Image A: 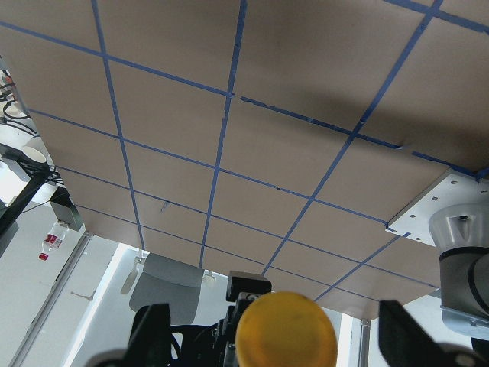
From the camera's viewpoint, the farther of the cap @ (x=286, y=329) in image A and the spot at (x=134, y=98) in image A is the spot at (x=134, y=98) in image A.
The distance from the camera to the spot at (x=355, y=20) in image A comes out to 48 centimeters.
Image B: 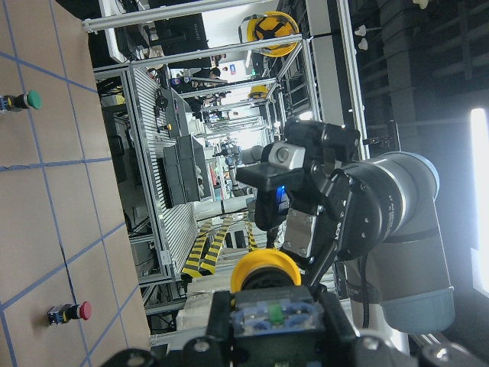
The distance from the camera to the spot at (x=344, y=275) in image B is 47 centimeters.
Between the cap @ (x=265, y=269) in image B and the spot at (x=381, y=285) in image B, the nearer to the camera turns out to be the cap @ (x=265, y=269) in image B.
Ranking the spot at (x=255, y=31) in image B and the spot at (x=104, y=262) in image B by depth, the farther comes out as the spot at (x=255, y=31) in image B.
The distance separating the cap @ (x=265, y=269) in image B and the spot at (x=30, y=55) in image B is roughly 94 centimeters.
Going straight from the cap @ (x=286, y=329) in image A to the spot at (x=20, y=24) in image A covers 73 centimeters.
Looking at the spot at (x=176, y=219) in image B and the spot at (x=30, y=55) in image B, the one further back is the spot at (x=176, y=219) in image B.
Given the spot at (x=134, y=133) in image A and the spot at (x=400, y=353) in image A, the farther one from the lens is the spot at (x=134, y=133) in image A.
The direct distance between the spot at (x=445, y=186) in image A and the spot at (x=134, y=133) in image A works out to 67 centimeters.
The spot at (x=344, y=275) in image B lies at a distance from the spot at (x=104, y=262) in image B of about 82 centimeters.
